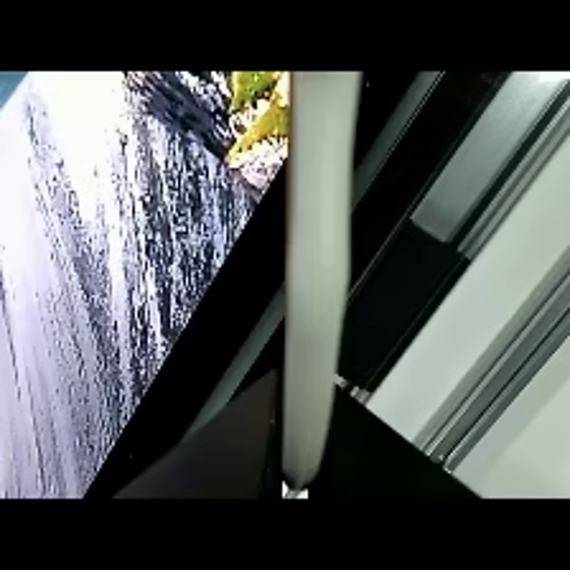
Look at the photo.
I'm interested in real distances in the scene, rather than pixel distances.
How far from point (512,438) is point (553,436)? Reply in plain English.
Point (553,436) and point (512,438) are 2.3 centimeters apart.
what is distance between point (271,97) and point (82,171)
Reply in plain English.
The real-world distance between point (271,97) and point (82,171) is approximately 11.9 centimeters.
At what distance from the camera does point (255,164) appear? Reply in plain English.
Point (255,164) lies at roughly 34.5 centimeters from the camera.
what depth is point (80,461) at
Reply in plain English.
From where the picture was taken, point (80,461) is about 42.3 centimeters away.
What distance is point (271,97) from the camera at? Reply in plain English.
The z-distance from the camera to point (271,97) is 33.3 centimeters.
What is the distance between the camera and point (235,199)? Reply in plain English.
From where the picture was taken, point (235,199) is about 35.3 centimeters away.
